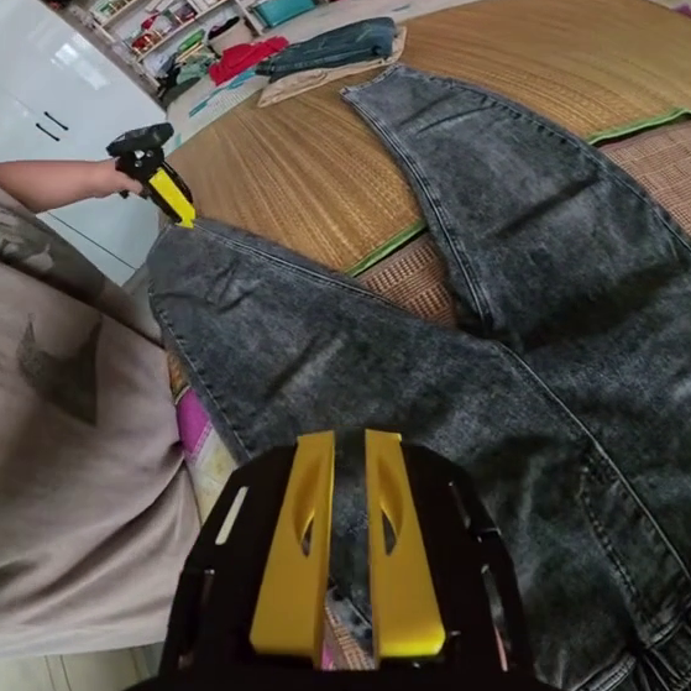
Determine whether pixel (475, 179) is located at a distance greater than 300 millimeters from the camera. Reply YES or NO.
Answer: YES
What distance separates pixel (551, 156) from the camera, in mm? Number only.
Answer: 390
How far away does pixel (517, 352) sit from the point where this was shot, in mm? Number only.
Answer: 295
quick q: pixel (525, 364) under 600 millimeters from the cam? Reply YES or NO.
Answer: YES
